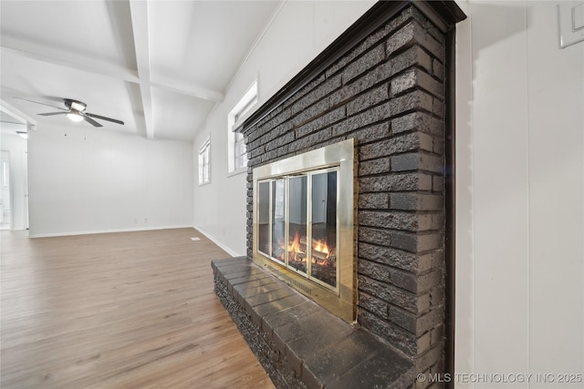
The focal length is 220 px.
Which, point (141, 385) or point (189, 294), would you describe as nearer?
point (141, 385)

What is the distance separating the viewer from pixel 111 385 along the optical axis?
43.4 inches

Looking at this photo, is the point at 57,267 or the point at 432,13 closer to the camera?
the point at 432,13

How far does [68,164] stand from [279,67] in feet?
20.6

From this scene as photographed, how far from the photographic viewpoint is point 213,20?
2.05 m

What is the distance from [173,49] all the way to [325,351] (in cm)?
313

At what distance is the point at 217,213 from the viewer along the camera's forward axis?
4.13m

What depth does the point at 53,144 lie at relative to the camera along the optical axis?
16.8 ft

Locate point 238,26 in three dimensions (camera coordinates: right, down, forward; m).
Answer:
(-0.53, -1.67, 2.15)

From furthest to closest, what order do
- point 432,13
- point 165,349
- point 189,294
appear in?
point 189,294
point 165,349
point 432,13

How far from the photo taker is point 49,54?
243 centimetres

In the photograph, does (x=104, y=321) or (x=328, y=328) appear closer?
(x=328, y=328)

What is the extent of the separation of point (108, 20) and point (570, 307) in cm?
355

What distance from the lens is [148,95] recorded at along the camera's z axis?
10.8ft

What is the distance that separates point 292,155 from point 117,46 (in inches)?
99.3

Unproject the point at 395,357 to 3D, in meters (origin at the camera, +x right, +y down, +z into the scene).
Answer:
(0.42, 0.66, 0.87)

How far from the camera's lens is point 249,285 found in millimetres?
1576

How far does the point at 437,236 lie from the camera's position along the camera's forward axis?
920mm

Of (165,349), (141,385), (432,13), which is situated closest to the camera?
(432,13)

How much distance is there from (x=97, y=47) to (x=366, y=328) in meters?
3.68

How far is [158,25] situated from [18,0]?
1031 millimetres

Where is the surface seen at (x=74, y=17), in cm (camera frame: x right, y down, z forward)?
(-200, -163, 199)

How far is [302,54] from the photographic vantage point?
1694 millimetres
